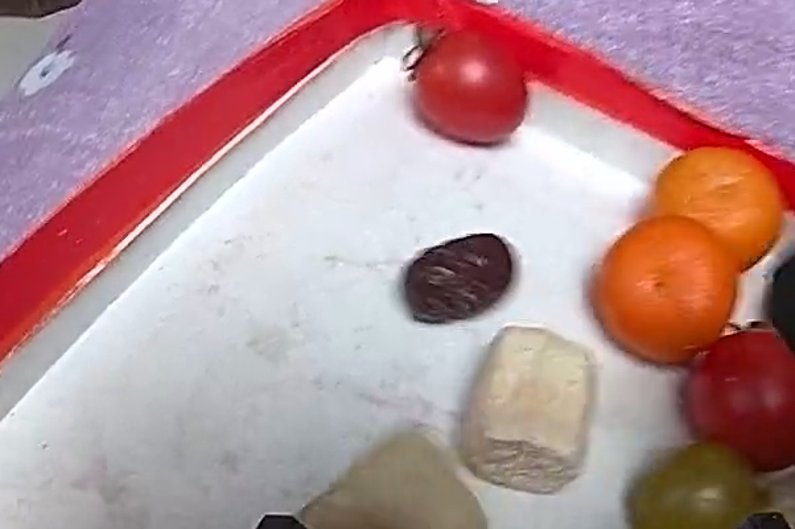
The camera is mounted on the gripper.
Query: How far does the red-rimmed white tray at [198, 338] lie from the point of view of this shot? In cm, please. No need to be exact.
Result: The red-rimmed white tray at [198, 338] sits about 17cm away.
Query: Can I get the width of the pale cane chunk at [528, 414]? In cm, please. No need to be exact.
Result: Close to 2cm.
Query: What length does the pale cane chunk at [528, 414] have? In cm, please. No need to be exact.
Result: My estimate is 3cm.
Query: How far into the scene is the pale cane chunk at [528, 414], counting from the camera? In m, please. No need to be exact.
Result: About 0.16m from the camera.
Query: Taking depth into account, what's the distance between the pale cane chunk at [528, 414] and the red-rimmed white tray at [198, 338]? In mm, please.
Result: 76mm or so.
